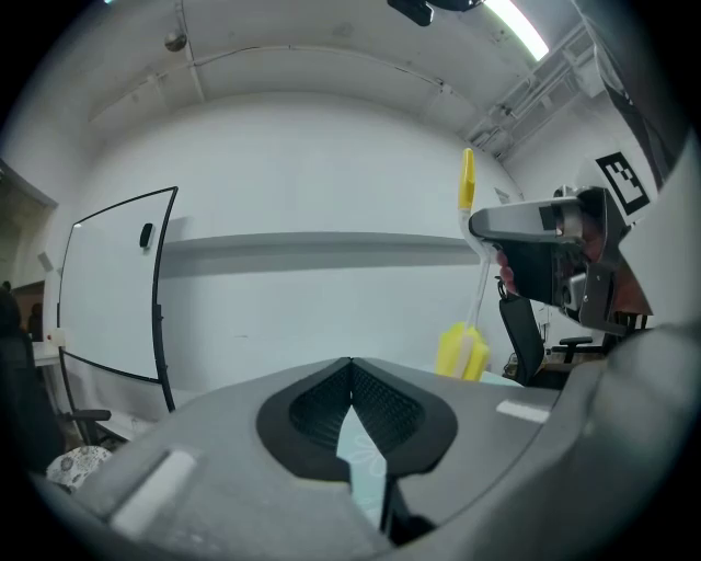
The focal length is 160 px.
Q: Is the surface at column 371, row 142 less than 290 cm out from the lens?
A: Yes
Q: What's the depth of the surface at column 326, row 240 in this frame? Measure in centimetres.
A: 104.2 cm
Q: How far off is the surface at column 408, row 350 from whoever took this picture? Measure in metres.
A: 1.062 m
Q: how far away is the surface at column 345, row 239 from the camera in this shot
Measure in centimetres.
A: 105.3 cm
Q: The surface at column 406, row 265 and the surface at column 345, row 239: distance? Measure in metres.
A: 0.511 m
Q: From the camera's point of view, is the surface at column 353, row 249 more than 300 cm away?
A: No
